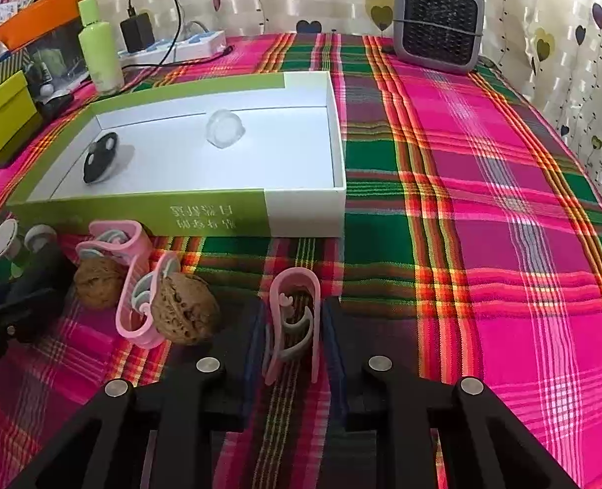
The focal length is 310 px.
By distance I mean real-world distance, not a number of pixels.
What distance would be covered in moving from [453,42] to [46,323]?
0.47 metres

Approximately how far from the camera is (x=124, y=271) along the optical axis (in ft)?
0.46

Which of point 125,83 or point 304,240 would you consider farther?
point 125,83

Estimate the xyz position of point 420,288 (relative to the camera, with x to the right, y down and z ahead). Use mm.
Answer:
(59, 22, 140)

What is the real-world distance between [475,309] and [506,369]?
0.04 metres

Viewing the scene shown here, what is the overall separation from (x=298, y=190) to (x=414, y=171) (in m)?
0.10

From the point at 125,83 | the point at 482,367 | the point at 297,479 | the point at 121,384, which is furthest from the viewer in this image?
the point at 125,83

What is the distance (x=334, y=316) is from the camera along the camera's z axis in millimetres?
103

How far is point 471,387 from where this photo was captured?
0.216ft

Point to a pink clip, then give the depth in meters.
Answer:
(294,318), 0.125 meters

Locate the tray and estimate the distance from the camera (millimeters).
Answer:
[306, 210], 146 millimeters

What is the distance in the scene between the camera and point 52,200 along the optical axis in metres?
0.14

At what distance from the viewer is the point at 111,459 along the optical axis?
4.2 cm

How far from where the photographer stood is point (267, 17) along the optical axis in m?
0.44

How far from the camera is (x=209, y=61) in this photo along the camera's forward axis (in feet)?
1.18

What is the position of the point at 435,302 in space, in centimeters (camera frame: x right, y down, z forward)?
(6.5, 2.9, 13.5)

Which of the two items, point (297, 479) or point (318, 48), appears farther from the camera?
point (318, 48)

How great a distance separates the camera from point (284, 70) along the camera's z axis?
31.7 centimetres

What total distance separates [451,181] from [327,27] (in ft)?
1.42
